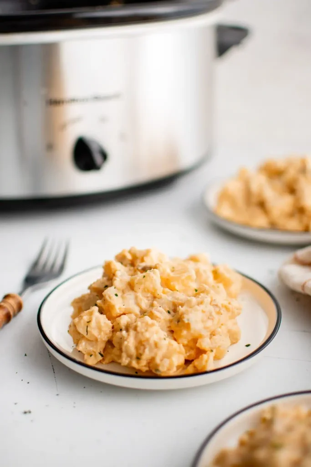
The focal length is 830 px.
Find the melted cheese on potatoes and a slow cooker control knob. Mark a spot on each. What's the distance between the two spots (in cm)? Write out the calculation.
Melted cheese on potatoes: pixel (158, 313), depth ≈ 60.9 cm
Slow cooker control knob: pixel (89, 154), depth ≈ 84.4 cm
Offset across the image ≈ 15.5 cm
Depth offset = 84.4 - 60.9 = 23.5 cm
Total distance = sqrt(offset across the image^2 + depth offset^2) = sqrt(15.5^2 + 23.5^2) = 28.2 cm
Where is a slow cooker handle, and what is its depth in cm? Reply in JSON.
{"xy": [229, 37], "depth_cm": 97.9}
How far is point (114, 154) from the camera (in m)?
0.875
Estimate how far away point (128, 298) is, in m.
0.625
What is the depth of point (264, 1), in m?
1.131
